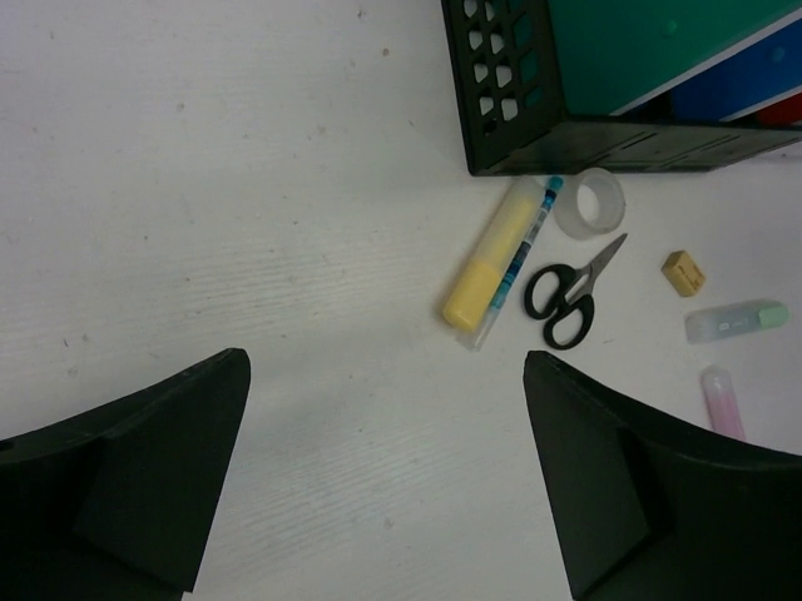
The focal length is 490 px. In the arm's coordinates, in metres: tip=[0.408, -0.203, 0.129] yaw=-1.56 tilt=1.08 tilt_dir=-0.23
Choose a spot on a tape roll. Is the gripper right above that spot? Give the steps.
Tape roll: pixel (590, 203)
Spot straight below the gripper: (297, 368)
Error right in the image ≈ 0.206 m
Error up in the image ≈ 0.120 m
Image right, in the arm's axes = (cos(yaw), sin(yaw)) = (cos(-1.56), sin(-1.56)) = (0.011, -1.000)
Image up, in the arm's axes = (-sin(yaw), cos(yaw)) = (1.000, 0.011)
Move = error right * image right + error up * image up = 0.206 * (0.011, -1.000) + 0.120 * (1.000, 0.011) = (0.122, -0.205) m
Target = tip + move = (0.408, -0.203) + (0.122, -0.205) = (0.530, -0.408) m
Distance to move = sqrt(0.122^2 + (-0.205)^2) = 0.239 m
Lined up (within 0.02 m)? 0.239 >= 0.02, so no
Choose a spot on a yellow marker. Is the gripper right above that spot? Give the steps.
Yellow marker: pixel (491, 269)
Spot straight below the gripper: (297, 368)
Error right in the image ≈ 0.114 m
Error up in the image ≈ 0.061 m
Image right, in the arm's axes = (cos(yaw), sin(yaw)) = (cos(-1.56), sin(-1.56)) = (0.011, -1.000)
Image up, in the arm's axes = (-sin(yaw), cos(yaw)) = (1.000, 0.011)
Move = error right * image right + error up * image up = 0.114 * (0.011, -1.000) + 0.061 * (1.000, 0.011) = (0.062, -0.113) m
Target = tip + move = (0.408, -0.203) + (0.062, -0.113) = (0.470, -0.316) m
Distance to move = sqrt(0.062^2 + (-0.113)^2) = 0.129 m
Lined up (within 0.02 m)? 0.129 >= 0.02, so no
